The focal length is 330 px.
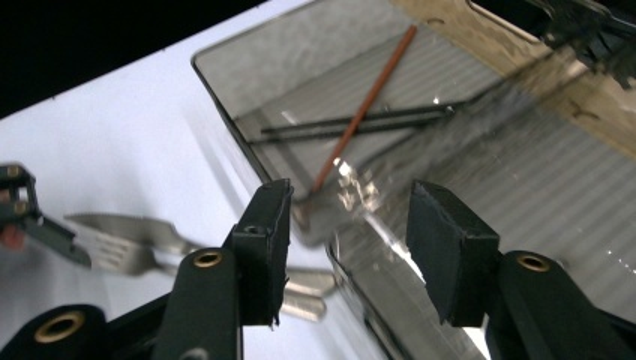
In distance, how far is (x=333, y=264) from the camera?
0.15 metres

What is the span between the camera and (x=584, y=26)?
0.24 m

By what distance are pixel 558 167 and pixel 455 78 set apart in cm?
11.6

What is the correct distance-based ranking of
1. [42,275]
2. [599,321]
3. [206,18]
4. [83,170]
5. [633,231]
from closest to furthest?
[599,321] < [633,231] < [42,275] < [83,170] < [206,18]

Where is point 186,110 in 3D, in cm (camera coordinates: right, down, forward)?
(-13.0, -7.0, 32.4)

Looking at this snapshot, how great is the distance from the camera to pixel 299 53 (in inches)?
11.62

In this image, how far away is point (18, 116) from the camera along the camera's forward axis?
347 millimetres

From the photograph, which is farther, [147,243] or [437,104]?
[437,104]

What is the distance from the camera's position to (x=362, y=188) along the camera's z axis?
18.6cm

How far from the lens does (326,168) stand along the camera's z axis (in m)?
0.27

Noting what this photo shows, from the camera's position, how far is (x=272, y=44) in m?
0.27

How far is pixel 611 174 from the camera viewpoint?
238 mm

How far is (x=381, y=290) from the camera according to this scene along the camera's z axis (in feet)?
0.70

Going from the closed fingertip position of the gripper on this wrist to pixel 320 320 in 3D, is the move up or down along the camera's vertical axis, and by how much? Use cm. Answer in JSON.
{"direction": "down", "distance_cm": 8.3}

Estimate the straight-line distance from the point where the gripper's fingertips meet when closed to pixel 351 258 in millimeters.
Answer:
105

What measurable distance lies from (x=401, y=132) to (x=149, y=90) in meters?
0.27

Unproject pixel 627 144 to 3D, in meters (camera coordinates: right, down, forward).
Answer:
(0.237, -0.027, 0.248)

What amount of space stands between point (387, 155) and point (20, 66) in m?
0.46

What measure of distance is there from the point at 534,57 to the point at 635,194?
0.431ft

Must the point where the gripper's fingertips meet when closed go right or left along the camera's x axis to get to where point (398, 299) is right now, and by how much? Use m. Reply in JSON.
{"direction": "right", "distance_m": 0.043}

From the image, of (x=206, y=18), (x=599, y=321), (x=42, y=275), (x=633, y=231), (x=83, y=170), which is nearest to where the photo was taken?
(x=599, y=321)

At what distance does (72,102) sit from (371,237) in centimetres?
35.1

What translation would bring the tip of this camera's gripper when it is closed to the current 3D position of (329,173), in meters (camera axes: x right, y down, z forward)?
(0.001, -0.012, 0.153)

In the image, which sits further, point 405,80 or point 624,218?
point 405,80

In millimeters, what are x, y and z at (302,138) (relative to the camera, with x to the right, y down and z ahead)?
(-14, -36, 287)

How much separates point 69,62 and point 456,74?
0.45 m
